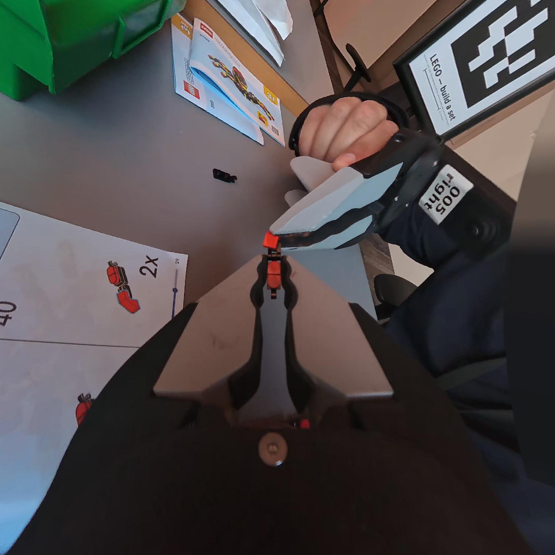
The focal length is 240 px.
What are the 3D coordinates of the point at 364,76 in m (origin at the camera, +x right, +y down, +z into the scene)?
(0.500, -1.157, 1.411)

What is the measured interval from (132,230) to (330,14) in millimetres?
5706

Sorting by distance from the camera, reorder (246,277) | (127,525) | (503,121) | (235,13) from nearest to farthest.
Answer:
(127,525)
(246,277)
(235,13)
(503,121)

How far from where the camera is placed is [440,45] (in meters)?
0.48

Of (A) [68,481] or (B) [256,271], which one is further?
(B) [256,271]

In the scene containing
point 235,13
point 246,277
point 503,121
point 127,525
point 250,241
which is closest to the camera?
point 127,525

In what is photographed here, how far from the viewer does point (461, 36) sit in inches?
18.63

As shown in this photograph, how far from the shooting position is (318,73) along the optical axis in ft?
1.57

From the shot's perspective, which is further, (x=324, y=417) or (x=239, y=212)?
(x=239, y=212)

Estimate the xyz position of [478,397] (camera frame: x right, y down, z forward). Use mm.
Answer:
(241, 145, 293)

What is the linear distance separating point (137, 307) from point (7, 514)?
84 millimetres

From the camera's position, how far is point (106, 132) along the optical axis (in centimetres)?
16.2

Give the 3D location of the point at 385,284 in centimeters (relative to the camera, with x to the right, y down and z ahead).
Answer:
(23.9, 1.6, 53.8)

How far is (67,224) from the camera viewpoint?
12.7cm

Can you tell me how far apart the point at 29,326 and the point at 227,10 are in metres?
0.40

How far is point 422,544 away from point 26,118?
0.23 meters

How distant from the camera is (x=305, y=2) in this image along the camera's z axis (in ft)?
2.12

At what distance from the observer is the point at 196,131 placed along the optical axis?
0.729 feet

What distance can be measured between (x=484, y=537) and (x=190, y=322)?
3.29 inches

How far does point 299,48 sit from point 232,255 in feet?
1.57

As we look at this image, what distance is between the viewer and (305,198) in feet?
0.48

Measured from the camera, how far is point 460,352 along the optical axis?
31.5 centimetres
